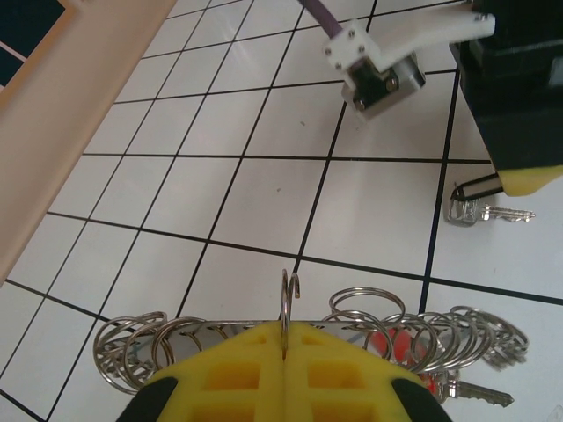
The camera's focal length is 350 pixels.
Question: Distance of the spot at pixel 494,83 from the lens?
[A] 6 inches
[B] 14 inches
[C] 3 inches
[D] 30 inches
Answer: [A]

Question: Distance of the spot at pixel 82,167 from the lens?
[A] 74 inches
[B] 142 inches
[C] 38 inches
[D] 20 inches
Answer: [D]

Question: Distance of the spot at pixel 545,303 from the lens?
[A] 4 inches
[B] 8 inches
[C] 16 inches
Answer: [B]

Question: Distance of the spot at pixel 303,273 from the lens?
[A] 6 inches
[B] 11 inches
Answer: [B]

